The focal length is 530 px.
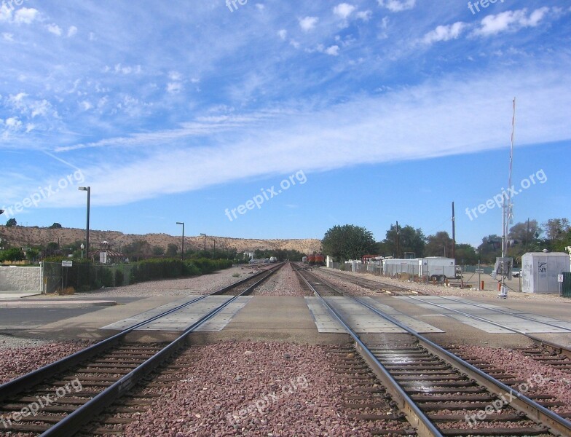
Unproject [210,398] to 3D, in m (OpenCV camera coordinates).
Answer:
(-1.05, 2.51, 7.45)

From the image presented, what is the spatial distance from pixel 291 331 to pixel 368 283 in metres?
31.9

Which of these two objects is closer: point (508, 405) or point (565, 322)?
point (508, 405)

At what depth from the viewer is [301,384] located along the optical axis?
8219mm

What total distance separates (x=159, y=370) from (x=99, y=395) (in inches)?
88.5

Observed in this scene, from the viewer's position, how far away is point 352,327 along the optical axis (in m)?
14.1

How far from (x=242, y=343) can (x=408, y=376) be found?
434cm

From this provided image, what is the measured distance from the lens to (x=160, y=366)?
9.45 m

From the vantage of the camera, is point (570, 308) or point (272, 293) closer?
point (570, 308)

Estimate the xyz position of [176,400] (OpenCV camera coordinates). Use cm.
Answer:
(-150, 251, 733)

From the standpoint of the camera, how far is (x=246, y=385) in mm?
8172

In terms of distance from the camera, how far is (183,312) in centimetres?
1753

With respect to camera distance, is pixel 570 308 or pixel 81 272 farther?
pixel 81 272

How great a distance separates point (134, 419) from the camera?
6.56 m

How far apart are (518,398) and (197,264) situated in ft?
186

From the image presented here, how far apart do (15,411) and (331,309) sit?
513 inches

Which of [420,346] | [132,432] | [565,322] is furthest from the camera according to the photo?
[565,322]

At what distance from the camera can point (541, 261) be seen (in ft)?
102

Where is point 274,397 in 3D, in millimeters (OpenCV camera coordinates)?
(-149, 2518, 7492)

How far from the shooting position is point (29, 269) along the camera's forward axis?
31172 mm

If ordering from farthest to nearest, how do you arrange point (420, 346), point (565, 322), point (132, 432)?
point (565, 322) > point (420, 346) > point (132, 432)

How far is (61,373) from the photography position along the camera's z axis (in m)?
8.95

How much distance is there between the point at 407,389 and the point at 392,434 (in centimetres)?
195
